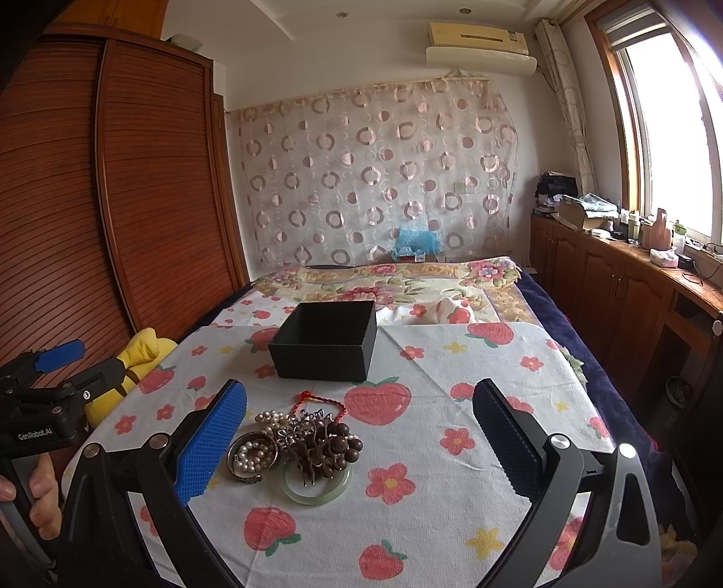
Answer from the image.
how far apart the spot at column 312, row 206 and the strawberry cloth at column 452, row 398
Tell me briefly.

Around 210.8 centimetres, point to point.

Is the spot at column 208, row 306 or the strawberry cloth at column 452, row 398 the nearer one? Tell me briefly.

The strawberry cloth at column 452, row 398, by the look of it.

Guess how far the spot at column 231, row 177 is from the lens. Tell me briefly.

208.7 centimetres.

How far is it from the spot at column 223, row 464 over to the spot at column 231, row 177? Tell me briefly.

Roughly 247.0 centimetres in a straight line.

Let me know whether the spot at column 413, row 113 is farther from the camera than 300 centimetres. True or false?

false

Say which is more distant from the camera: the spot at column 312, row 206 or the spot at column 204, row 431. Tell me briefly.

It's the spot at column 312, row 206.

